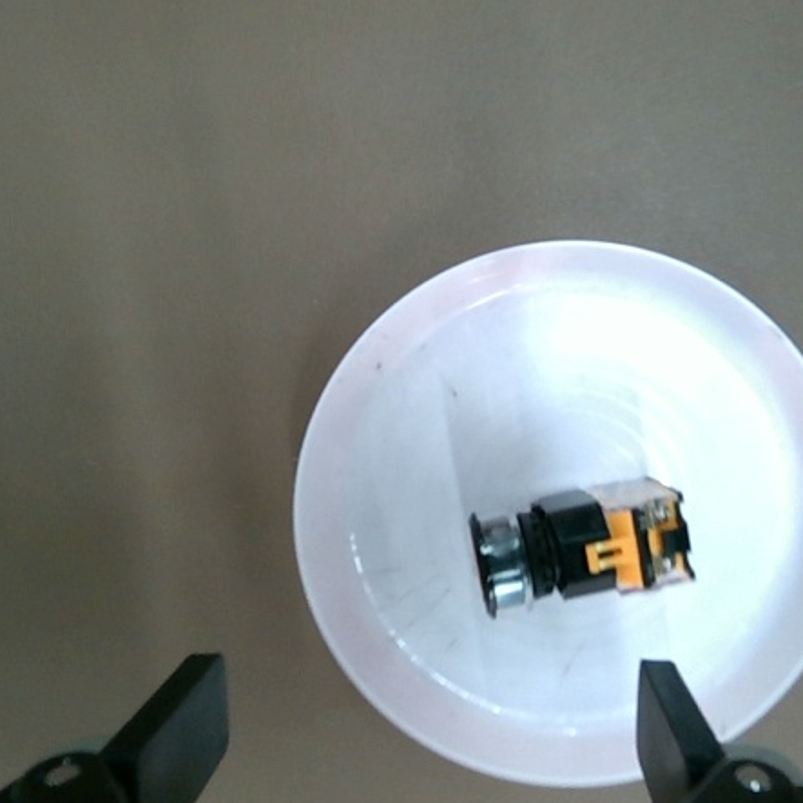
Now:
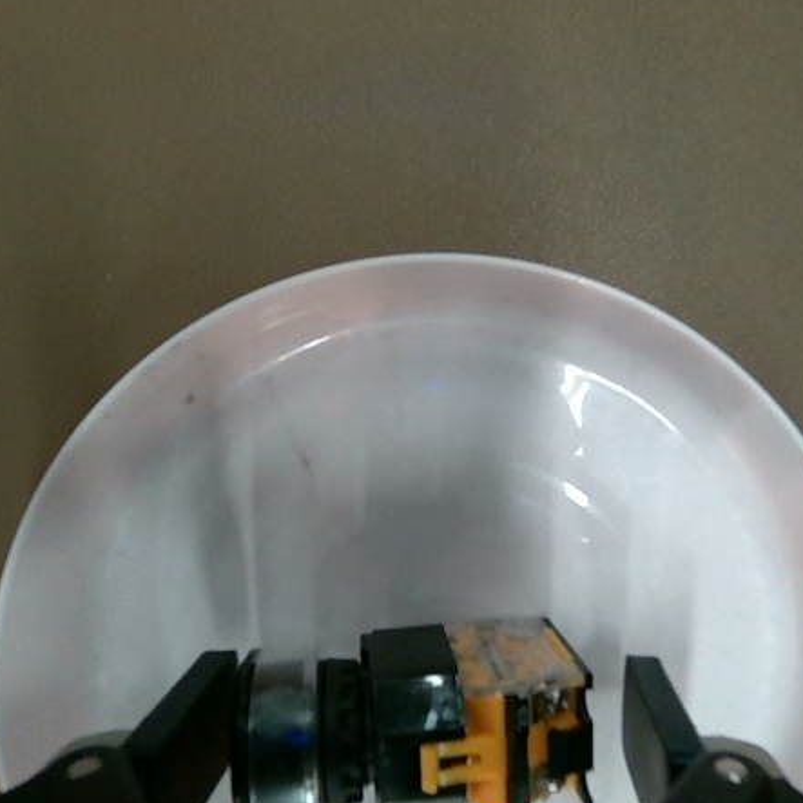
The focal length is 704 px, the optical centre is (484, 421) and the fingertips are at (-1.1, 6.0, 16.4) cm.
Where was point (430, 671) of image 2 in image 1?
[584, 507]
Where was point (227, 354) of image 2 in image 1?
[400, 333]
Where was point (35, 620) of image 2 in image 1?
[313, 514]
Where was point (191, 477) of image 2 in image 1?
[386, 416]
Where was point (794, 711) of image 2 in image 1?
out of view
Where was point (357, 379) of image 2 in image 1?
[477, 338]
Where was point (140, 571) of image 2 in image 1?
[365, 479]
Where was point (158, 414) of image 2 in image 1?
[363, 378]
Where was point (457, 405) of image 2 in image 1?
[547, 343]
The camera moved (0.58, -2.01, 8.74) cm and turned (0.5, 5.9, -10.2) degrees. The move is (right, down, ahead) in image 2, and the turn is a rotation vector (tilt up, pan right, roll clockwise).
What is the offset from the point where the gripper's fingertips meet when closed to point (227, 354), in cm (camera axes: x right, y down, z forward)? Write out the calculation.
In image 1: (400, 333)
Lens distortion: small
With the camera's turn undone = (400, 333) rotated by (-0.5, -5.9, 10.2) degrees = (343, 318)
Shift in x = 343 - 227 = 116 px
Pixels from centre = 343 - 484 = -141 px
Depth = (focal length · move right - pixels from centre · move ahead) / shift = (704 · 0.58 - (-141) · 8.74) / 116 = (408.32 - (-1232.34)) / 116 = 1640.66 / 116 = 14.1 cm
Right of the camera = (x - centre x) · depth / focal length = (227 - 484) · 14.1 / 704 = -5.1 cm
Down from the camera = (y - centre y) · depth / focal length = (354 - 421) · 14.1 / 704 = -1.3 cm
From the fingertips = (right, down, depth) - fingertips = (-5.1, -1.3, 14.1) - (-1.1, 6.0, 16.4) = (-4.0, -7.3, -2.3) cm
Is that point where the fingertips would close? no
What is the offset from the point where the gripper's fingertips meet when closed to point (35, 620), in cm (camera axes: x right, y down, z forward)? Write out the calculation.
In image 1: (313, 514)
Lens distortion: small
With the camera's turn undone = (313, 514) rotated by (-0.5, -5.9, 10.2) degrees = (219, 484)
Shift in x = 219 - 35 = 184 px
Pixels from centre = 219 - 484 = -265 px
Depth = (focal length · move right - pixels from centre · move ahead) / shift = (704 · 0.58 - (-265) · 8.74) / 184 = (408.32 - (-2316.1)) / 184 = 2724.42 / 184 = 14.8 cm
Right of the camera ≈ -9.6 cm
Down from the camera ≈ 4.2 cm
From the fingertips = (right, down, depth) - fingertips = (-9.6, 4.2, 14.8) - (-1.1, 6.0, 16.4) = (-8.5, -1.8, -1.6) cm
Is that point where the fingertips would close? no
